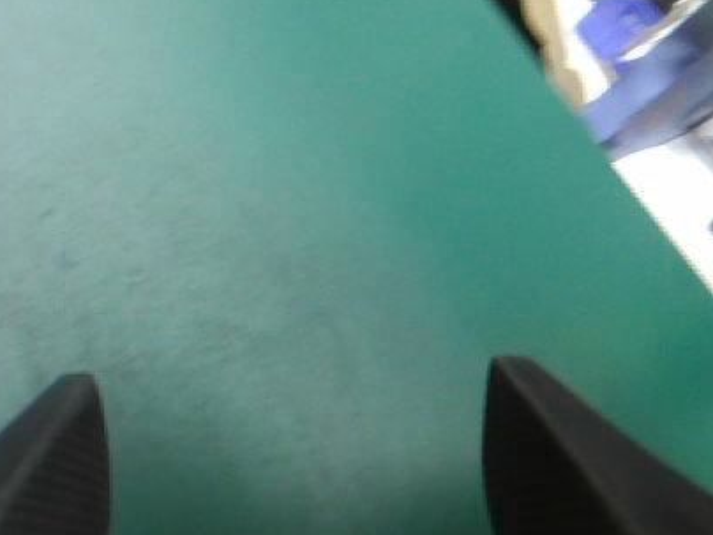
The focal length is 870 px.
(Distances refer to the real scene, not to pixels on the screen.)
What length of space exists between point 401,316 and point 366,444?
99mm

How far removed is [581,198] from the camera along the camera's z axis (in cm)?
78.9

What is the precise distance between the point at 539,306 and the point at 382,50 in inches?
9.66

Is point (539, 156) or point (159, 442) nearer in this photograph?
point (159, 442)

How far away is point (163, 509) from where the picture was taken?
0.347 metres

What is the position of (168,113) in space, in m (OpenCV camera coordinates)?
(-0.107, -0.087, 0.486)

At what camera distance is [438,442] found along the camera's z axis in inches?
18.84

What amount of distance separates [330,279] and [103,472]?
1.257 ft

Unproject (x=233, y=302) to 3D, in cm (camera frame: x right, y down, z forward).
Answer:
(-6.1, 1.8, 43.4)

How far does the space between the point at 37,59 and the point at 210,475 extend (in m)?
0.234

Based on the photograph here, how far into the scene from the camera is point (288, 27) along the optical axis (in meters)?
0.634

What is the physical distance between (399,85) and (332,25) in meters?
0.072

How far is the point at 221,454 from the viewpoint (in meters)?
0.379

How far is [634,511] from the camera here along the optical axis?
0.274ft

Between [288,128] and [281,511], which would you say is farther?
[288,128]

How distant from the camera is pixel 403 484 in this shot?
442mm

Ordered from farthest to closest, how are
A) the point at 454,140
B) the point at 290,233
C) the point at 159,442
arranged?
the point at 454,140 → the point at 290,233 → the point at 159,442

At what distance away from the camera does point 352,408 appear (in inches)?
17.64

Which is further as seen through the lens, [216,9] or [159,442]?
[216,9]

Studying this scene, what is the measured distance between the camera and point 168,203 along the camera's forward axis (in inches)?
17.51

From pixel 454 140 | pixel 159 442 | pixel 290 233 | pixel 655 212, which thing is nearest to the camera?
pixel 159 442

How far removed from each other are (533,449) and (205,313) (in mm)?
329

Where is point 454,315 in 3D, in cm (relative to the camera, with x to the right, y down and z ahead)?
(6.1, 2.9, 55.5)
